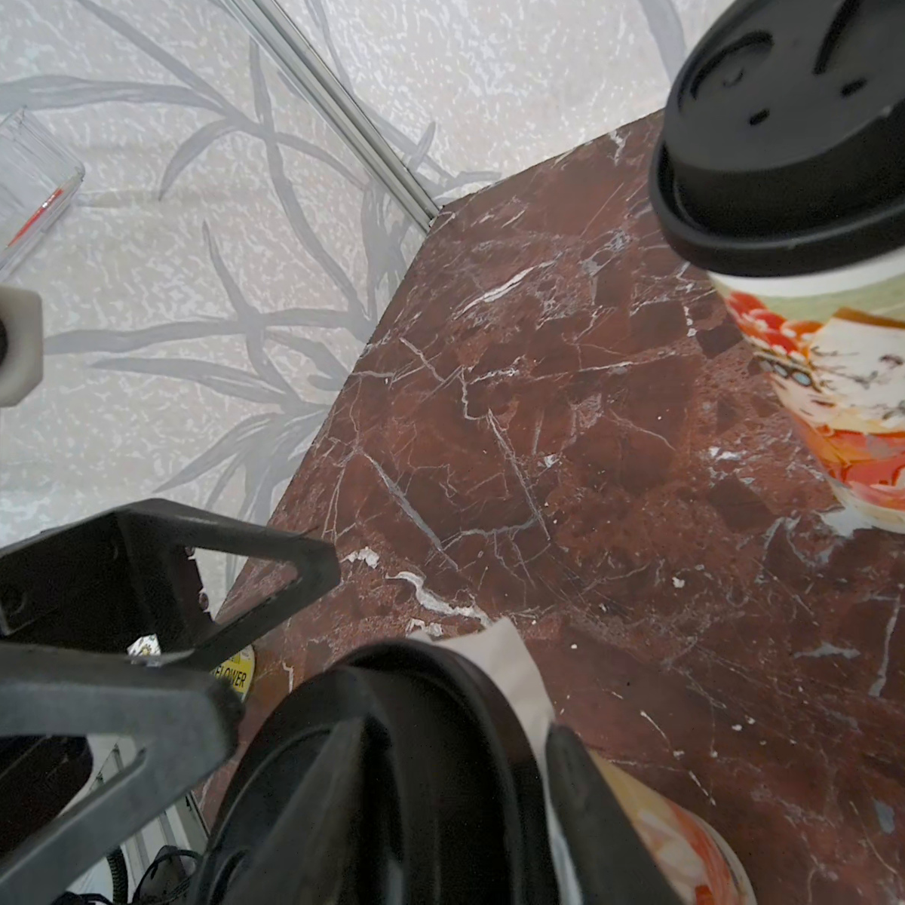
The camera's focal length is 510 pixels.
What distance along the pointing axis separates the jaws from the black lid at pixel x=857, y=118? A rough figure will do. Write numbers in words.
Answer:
five centimetres
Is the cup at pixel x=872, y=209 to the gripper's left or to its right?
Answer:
right
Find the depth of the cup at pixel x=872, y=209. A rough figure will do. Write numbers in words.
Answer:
ten centimetres
